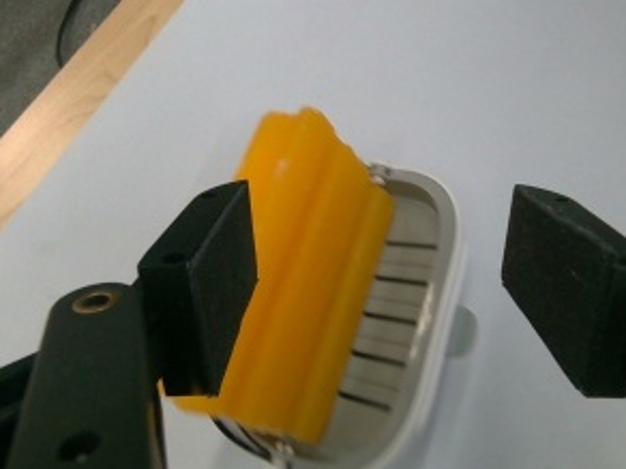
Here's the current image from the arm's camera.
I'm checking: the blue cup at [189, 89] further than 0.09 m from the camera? Not found
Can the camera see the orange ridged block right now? Yes
